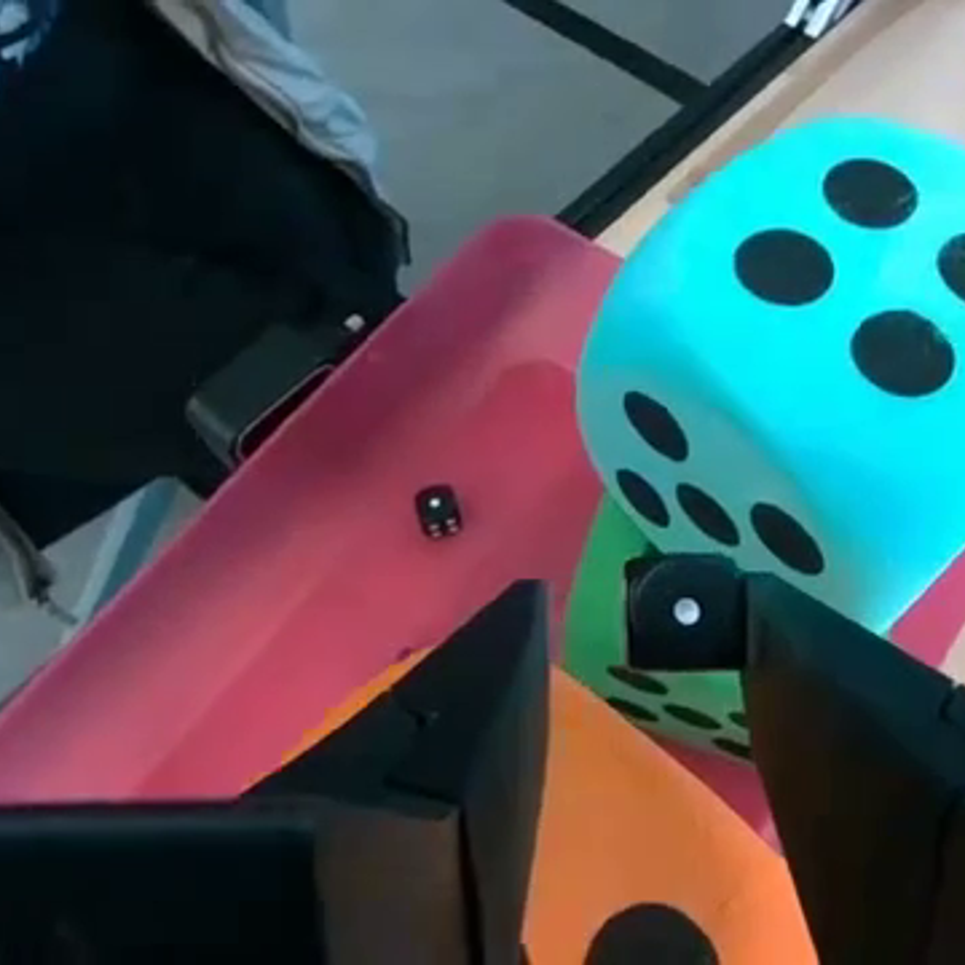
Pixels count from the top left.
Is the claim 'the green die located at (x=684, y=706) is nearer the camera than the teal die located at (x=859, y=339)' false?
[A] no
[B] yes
[B] yes
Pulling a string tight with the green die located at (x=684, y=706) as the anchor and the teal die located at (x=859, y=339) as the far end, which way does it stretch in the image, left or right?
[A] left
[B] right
[B] right
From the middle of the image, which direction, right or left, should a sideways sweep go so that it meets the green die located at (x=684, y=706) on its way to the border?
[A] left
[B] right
[B] right
